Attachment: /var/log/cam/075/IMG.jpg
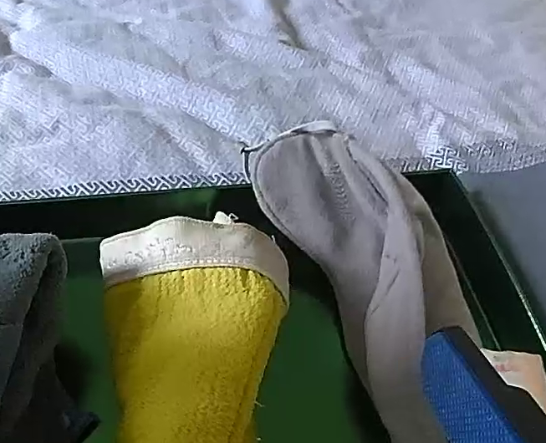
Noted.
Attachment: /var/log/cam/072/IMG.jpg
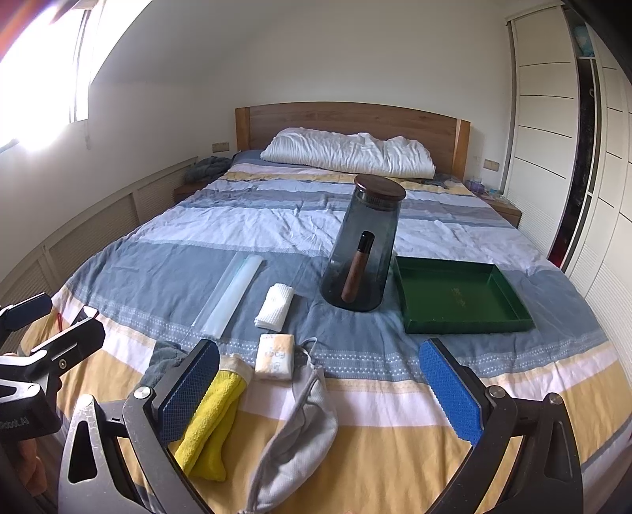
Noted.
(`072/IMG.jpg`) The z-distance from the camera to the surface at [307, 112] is 60 inches.
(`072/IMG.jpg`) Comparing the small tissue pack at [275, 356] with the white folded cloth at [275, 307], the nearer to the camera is the small tissue pack.
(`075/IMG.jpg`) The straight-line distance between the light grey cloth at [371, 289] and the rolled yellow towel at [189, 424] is 4 inches.
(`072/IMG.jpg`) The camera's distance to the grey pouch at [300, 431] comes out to 11 inches.
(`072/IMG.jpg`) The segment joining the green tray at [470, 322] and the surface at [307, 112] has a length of 68 inches.
